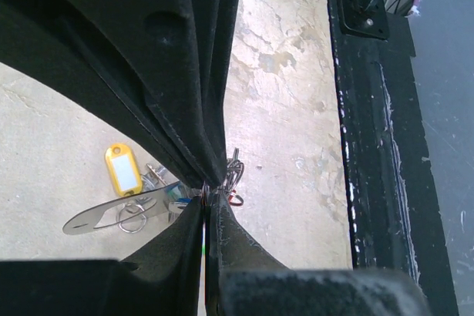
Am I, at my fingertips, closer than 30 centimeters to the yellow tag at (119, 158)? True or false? True.
